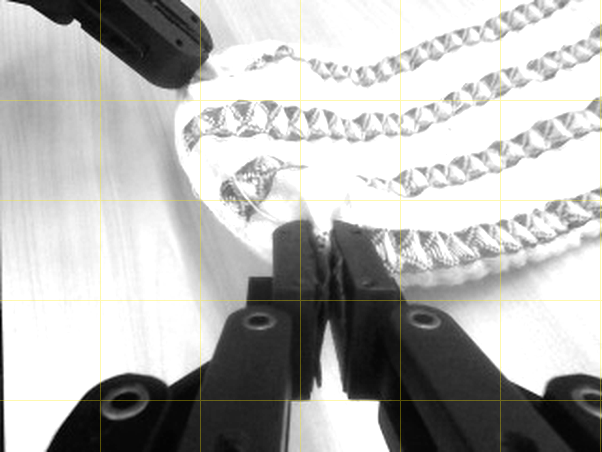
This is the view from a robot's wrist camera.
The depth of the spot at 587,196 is 6.7 inches.
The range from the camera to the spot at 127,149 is 7.7 inches.
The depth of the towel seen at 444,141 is 7.3 inches.
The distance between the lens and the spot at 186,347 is 5.8 inches.
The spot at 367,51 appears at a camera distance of 8.2 inches.
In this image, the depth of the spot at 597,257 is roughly 6.3 inches.
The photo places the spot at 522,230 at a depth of 6.2 inches.
